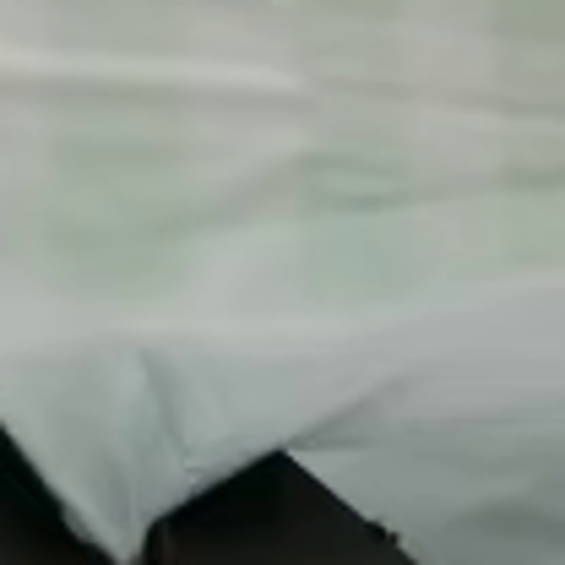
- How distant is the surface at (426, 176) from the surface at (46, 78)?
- ~122 mm
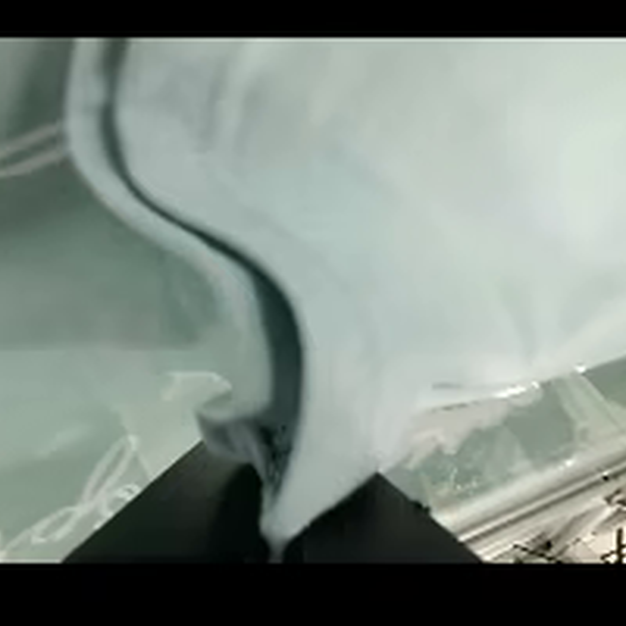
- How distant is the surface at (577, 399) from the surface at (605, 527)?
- ~280 mm
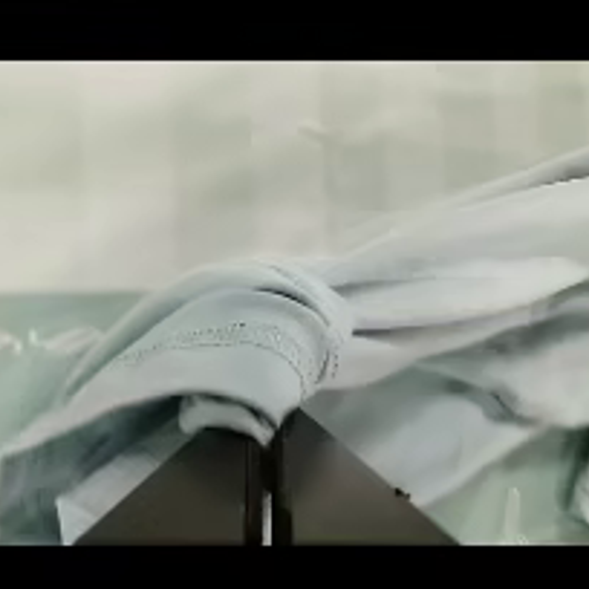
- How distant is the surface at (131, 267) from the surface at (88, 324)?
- ~30 mm
